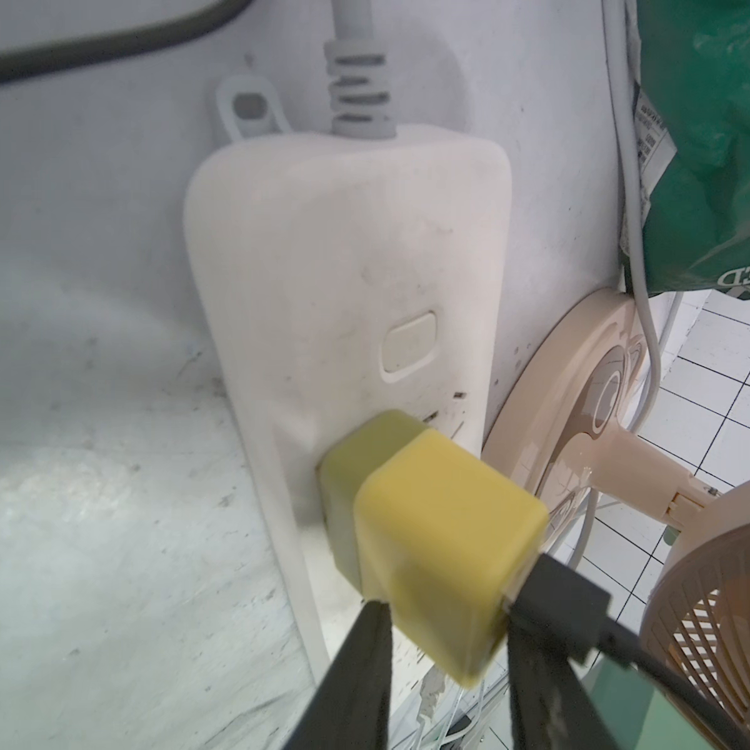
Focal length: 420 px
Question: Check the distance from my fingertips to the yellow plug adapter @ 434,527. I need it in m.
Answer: Approximately 0.030 metres.

